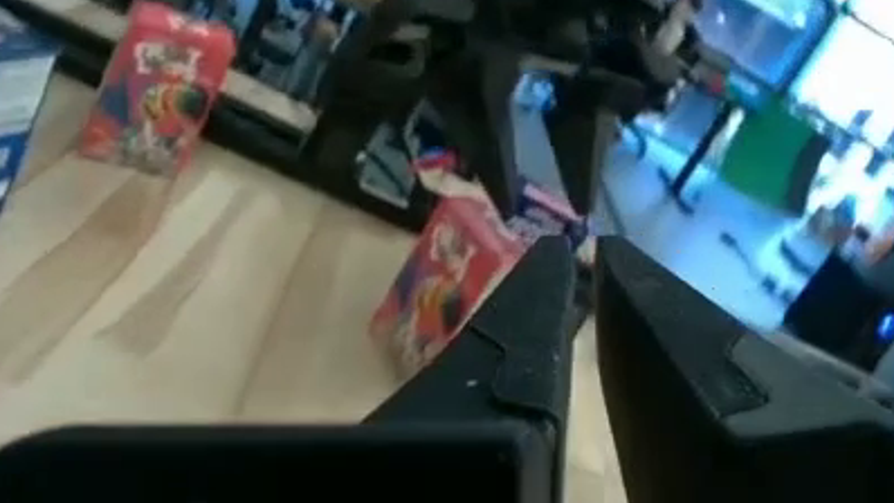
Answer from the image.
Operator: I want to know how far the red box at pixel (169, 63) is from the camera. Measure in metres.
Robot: 0.535 m
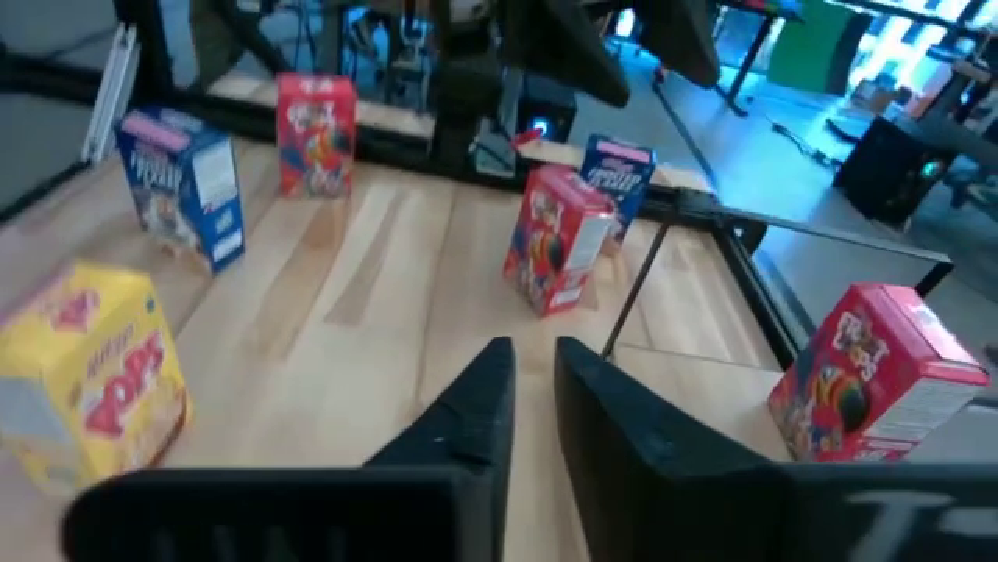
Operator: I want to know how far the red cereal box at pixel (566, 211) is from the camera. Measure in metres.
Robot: 0.429 m
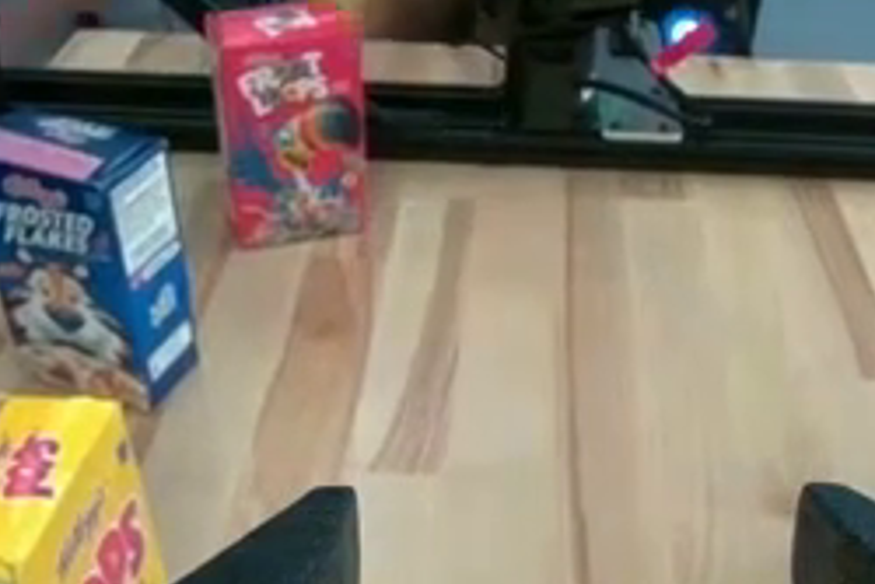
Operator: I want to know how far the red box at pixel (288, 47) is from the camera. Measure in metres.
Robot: 0.571 m
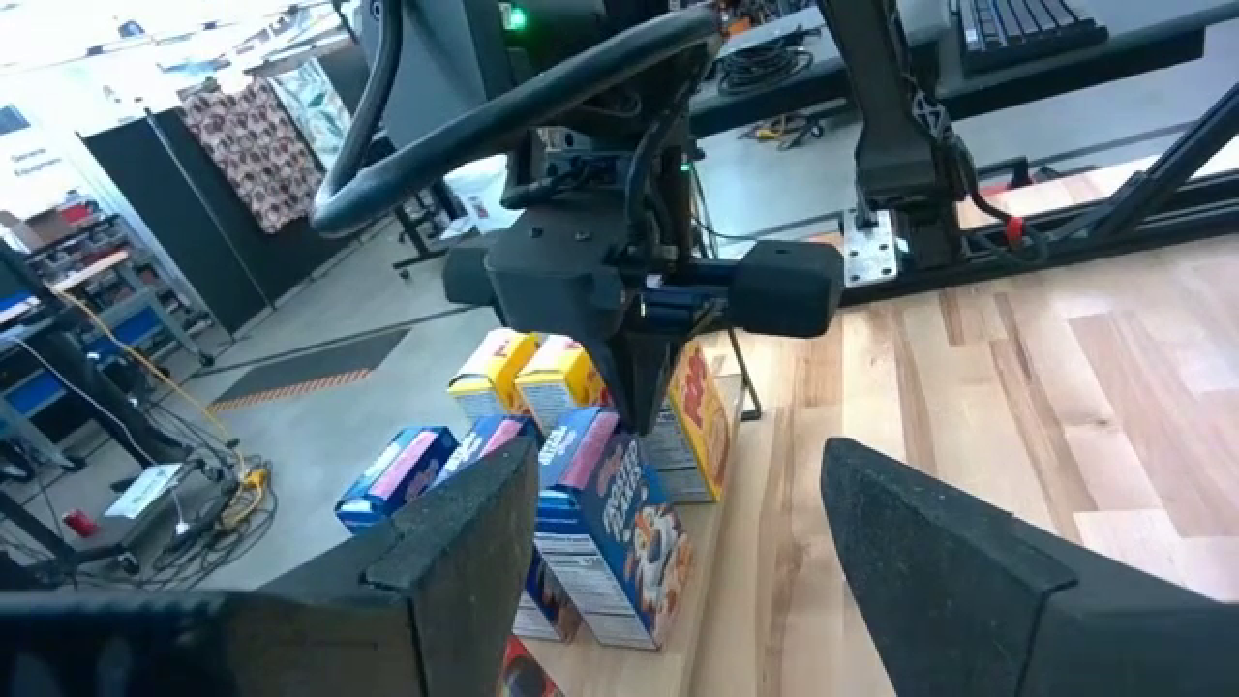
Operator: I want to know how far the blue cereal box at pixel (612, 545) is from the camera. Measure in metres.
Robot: 0.311 m
